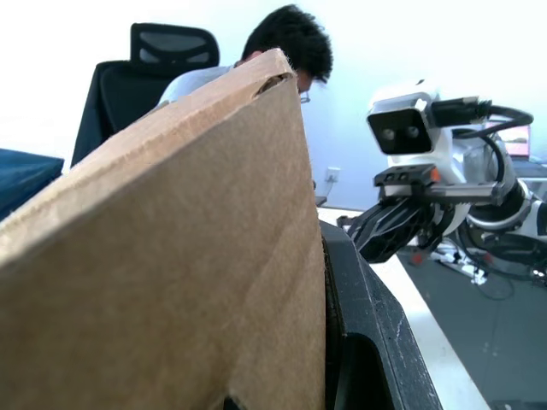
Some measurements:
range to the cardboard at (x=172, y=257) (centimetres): 6
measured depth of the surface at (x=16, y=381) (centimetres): 8
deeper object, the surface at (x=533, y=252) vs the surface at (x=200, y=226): surface at (x=533, y=252)
